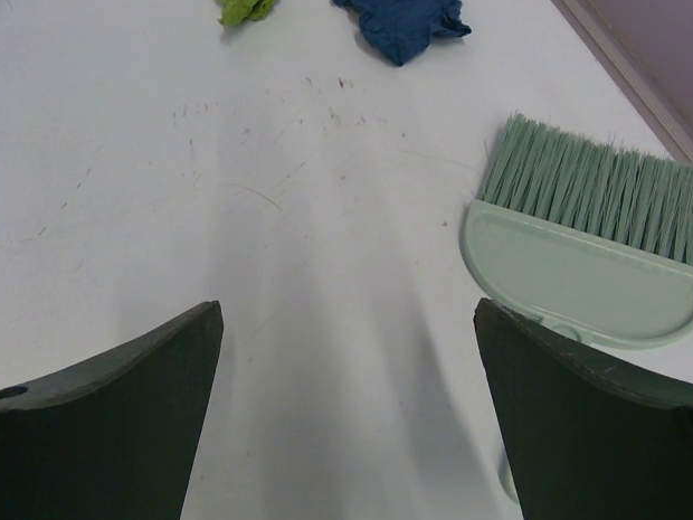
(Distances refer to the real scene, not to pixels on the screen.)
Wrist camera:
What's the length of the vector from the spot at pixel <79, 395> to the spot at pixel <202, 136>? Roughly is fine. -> 9 in
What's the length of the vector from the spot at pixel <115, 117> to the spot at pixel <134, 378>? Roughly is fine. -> 10 in
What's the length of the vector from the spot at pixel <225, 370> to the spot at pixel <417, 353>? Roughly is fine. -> 4 in
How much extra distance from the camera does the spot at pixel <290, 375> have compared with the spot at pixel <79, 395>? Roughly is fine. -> 5 in
